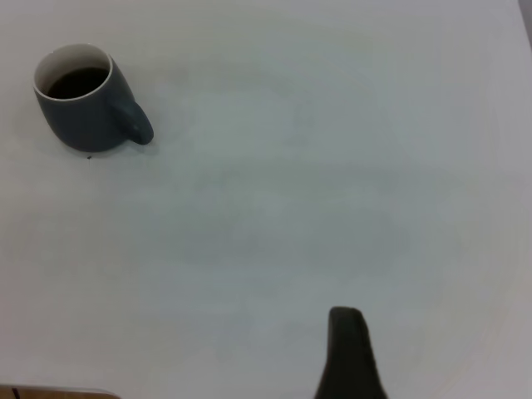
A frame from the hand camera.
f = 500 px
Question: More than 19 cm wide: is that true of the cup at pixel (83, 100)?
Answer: No.

